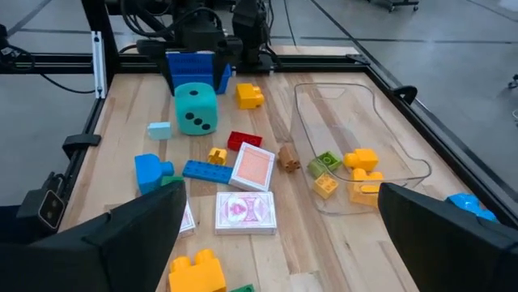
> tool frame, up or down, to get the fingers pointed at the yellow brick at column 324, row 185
down
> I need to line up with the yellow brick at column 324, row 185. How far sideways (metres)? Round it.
right 0.09
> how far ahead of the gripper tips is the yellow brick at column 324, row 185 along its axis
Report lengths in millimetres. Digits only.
275
